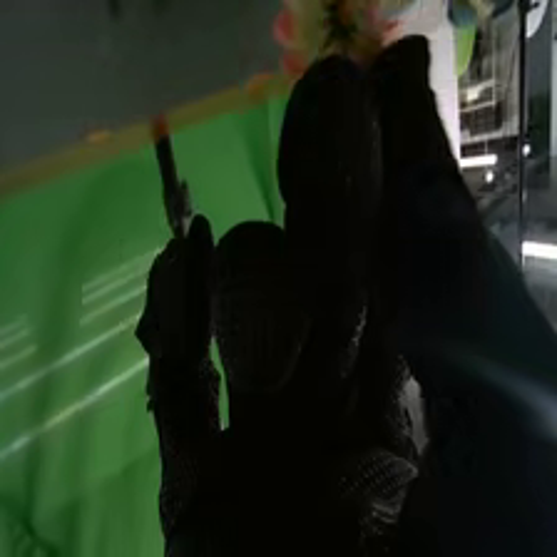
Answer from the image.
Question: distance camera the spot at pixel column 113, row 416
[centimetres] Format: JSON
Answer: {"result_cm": 119.6}

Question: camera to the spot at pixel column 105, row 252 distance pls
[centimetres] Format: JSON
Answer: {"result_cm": 114.4}

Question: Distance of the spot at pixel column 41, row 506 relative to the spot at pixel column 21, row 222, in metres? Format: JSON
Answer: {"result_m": 0.638}

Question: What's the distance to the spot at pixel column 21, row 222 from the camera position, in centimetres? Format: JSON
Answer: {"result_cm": 102.4}

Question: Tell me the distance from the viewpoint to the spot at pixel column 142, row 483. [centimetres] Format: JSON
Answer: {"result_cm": 124.5}

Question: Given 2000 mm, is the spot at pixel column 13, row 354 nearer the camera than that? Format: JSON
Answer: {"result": true}

